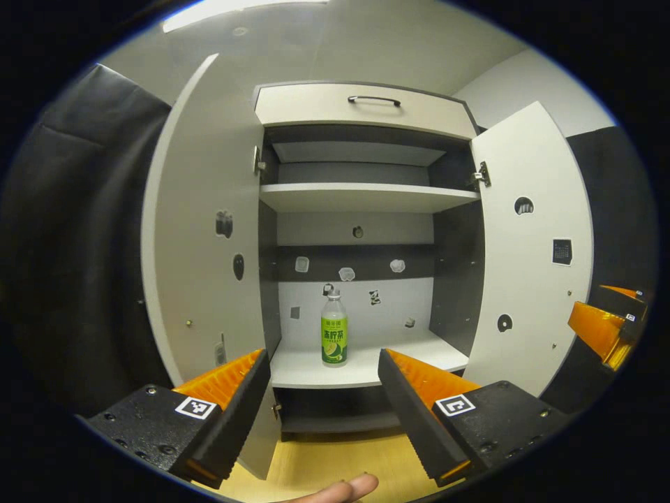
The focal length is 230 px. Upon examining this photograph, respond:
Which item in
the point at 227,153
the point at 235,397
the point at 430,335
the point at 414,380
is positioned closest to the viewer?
the point at 235,397

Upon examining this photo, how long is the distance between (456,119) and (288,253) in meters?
0.594

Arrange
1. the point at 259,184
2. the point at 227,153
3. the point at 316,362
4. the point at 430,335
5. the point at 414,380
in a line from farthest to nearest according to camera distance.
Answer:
the point at 430,335 > the point at 316,362 > the point at 259,184 > the point at 227,153 > the point at 414,380

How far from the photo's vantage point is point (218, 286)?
0.213m

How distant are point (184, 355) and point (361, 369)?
16.67 inches

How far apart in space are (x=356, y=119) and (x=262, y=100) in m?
0.202

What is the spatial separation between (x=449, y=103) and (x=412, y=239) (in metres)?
0.455

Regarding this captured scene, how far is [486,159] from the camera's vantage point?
339mm

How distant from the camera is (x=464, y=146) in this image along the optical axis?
404 mm

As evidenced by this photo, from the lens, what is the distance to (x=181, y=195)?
14.3 centimetres

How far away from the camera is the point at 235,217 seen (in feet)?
0.873

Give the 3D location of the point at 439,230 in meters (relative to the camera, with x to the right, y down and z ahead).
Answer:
(0.309, -0.072, 0.606)

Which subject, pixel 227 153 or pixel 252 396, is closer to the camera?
pixel 252 396

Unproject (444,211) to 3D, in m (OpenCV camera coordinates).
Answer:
(0.310, -0.129, 0.569)

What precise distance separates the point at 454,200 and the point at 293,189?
350 millimetres

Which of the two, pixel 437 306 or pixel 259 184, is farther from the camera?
pixel 437 306

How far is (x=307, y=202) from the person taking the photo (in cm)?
49.9

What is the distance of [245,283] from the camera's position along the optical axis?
0.294 metres

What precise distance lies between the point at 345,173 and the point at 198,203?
1.712ft

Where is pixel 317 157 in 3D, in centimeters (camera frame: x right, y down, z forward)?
(-4.5, -29.8, 57.2)

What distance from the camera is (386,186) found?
15.54 inches

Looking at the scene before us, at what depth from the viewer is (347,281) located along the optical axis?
626 millimetres

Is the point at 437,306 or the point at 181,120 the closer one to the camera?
the point at 181,120
